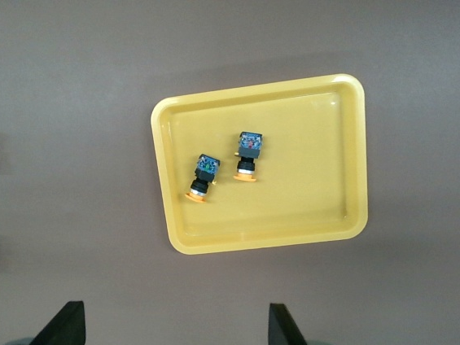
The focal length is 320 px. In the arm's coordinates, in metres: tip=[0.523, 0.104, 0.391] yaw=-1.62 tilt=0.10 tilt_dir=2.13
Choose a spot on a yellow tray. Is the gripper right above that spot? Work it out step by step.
Yellow tray: pixel (307, 197)
Where the gripper would land: (212, 191)
Gap right in the image ≈ 0.165 m
Gap up in the image ≈ -0.011 m
Image right, in the arm's axes = (cos(yaw), sin(yaw)) = (cos(-1.62), sin(-1.62)) = (-0.049, -0.999)
Image up, in the arm's axes = (-sin(yaw), cos(yaw)) = (0.999, -0.049)
Move = gap right × image right + gap up × image up = 0.165 × (-0.049, -0.999) + (-0.011) × (0.999, -0.049) = (-0.019, -0.164) m
Target = tip + move = (0.523, 0.104) + (-0.019, -0.164) = (0.504, -0.060) m
Length of the move = √((-0.019)² + (-0.164)²) = 0.165 m
Lined up (within 0.02 m)? 0.165 ≥ 0.02, so no
